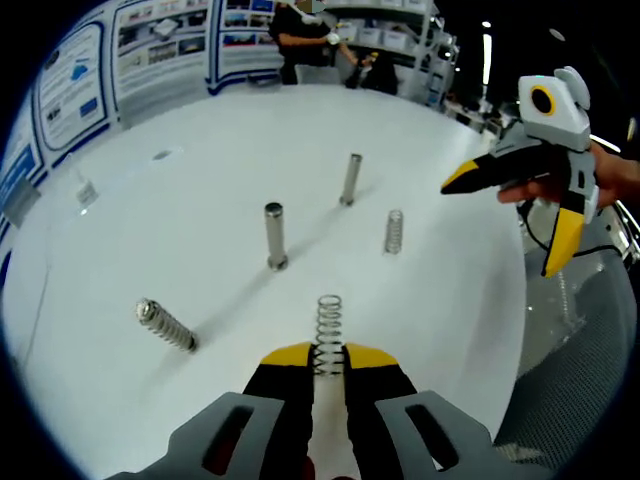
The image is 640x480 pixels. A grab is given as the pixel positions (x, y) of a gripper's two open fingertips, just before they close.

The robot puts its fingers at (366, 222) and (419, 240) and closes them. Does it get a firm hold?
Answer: Yes

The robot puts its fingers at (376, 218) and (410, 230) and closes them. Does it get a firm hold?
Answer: Yes

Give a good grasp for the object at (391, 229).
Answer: [[375, 226], [410, 236]]

